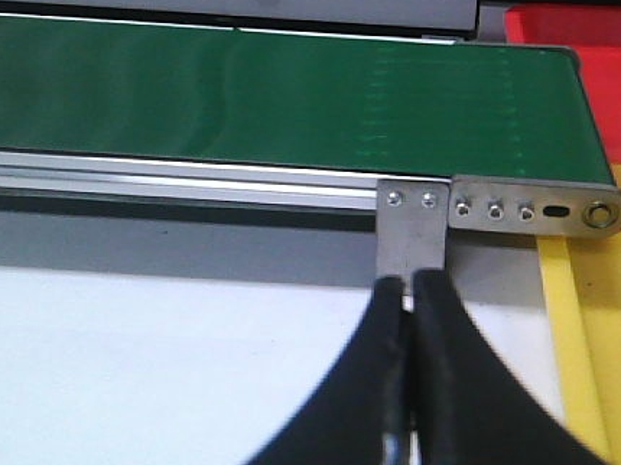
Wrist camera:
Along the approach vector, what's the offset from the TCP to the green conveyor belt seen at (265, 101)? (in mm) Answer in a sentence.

Counting only the direction the gripper points, the green conveyor belt seen at (265, 101) is ahead of the jaw tips by 261 mm.

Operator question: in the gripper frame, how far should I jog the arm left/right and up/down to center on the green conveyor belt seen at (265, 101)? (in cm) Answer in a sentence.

To line the gripper up with the green conveyor belt seen at (265, 101) in its own frame, it should move 7.9 cm left and 4.5 cm down.

